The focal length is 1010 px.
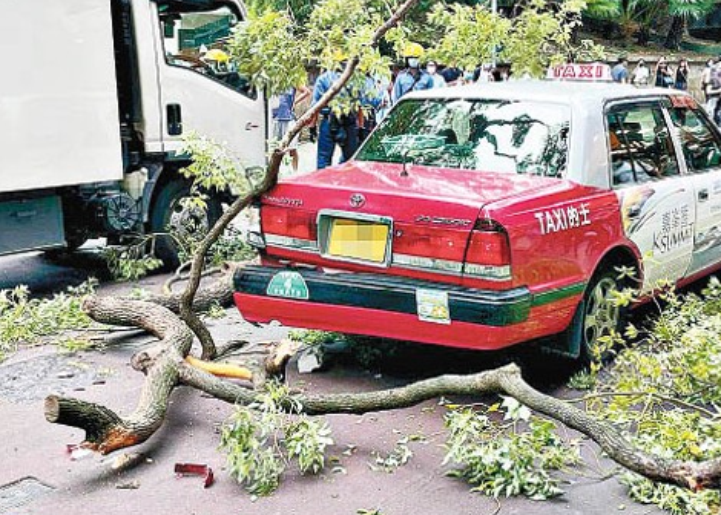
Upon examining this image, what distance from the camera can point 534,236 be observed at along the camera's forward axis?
17.6 feet

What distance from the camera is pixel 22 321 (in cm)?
731

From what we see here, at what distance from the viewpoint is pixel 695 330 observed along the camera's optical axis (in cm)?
548

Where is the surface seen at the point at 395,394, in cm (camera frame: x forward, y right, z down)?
(507, 17, 69)

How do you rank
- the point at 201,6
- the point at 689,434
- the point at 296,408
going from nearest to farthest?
the point at 689,434 → the point at 296,408 → the point at 201,6

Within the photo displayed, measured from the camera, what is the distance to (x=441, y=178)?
585cm

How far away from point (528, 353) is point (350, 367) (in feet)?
3.73

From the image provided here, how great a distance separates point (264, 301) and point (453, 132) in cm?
162

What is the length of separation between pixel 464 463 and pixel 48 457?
81.7 inches

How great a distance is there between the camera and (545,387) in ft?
19.4

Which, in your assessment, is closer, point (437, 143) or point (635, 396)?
point (635, 396)

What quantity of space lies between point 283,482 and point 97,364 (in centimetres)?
239

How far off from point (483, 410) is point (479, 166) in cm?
148

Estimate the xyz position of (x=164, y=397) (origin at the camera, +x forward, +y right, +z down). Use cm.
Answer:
(525, -101, 73)

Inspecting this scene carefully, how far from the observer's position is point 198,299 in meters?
7.57

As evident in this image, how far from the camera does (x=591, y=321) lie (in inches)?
235

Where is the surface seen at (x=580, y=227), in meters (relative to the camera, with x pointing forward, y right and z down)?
(5.70, 1.25, -0.17)

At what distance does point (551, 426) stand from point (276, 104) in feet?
42.4

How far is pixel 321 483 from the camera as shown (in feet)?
15.5

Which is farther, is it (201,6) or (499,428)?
(201,6)

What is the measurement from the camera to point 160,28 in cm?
942

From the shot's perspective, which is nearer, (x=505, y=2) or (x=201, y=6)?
(x=201, y=6)

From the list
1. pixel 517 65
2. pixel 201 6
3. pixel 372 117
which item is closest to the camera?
pixel 517 65
